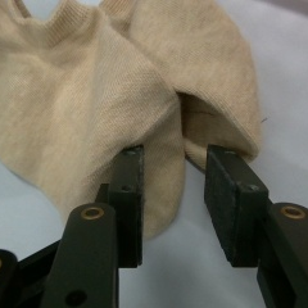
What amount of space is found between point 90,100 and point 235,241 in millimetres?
72

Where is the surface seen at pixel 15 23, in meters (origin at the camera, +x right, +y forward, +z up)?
(-0.063, 0.127, 0.060)

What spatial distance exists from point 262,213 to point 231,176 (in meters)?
0.012

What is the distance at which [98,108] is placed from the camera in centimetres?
9.0

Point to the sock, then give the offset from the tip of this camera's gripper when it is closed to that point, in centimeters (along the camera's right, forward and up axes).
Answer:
(94,109), offset (-2.9, -1.8, 2.2)

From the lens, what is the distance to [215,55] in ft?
0.318

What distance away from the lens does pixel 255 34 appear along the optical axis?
5.27 inches

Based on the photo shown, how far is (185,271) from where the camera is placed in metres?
0.107

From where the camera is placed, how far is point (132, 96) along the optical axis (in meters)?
0.087

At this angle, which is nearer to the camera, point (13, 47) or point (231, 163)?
point (231, 163)

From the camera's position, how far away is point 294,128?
0.116 meters

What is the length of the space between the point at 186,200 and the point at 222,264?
0.095ft

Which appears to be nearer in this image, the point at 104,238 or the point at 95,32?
the point at 104,238

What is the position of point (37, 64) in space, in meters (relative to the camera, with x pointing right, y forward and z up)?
(-0.054, 0.128, 0.041)

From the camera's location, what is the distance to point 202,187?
101 mm

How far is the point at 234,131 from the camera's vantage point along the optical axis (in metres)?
0.091

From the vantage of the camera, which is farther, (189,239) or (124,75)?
(189,239)
